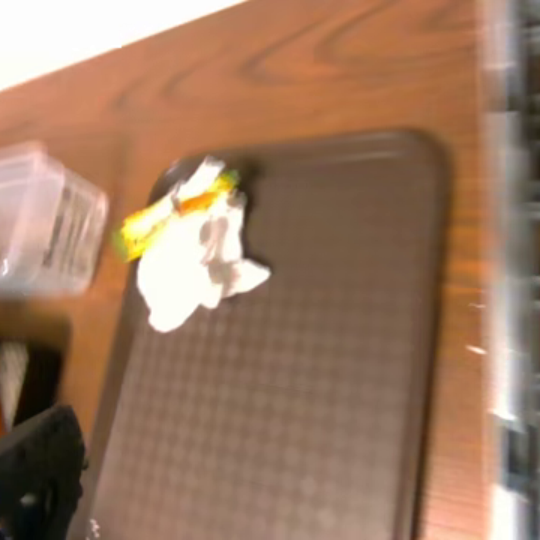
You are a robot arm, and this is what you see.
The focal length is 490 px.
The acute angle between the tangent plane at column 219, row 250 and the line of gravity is 38°.
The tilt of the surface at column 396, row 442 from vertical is 88°.
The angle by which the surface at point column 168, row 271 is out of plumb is 78°.
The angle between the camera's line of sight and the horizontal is 53°.
